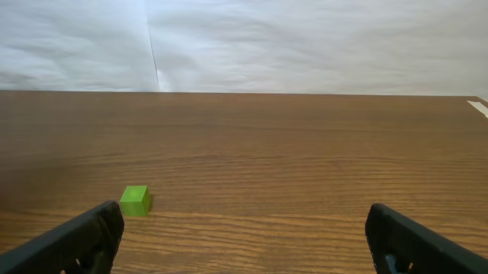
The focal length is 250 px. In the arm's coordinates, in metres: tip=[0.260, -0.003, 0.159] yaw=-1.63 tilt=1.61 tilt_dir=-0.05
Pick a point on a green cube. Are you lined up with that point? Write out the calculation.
Green cube: pixel (136, 198)
Where the gripper would land if it went straight down: below the picture
Error right in the picture ≈ -0.139 m
Error up in the picture ≈ 0.137 m
Picture right, in the arm's axes = (cos(yaw), sin(yaw)) = (cos(-1.63), sin(-1.63)) = (-0.059, -0.998)
Picture up, in the arm's axes = (-sin(yaw), cos(yaw)) = (0.998, -0.059)
Move = error right · picture right + error up · picture up = -0.139 · (-0.059, -0.998) + 0.137 · (0.998, -0.059) = (0.145, 0.131) m
Goal = tip + move = (0.260, -0.003) + (0.145, 0.131) = (0.405, 0.128) m
Length of the move = √(0.145² + 0.131²) = 0.195 m
Lined up (within 0.02 m)? 0.195 ≥ 0.02, so no
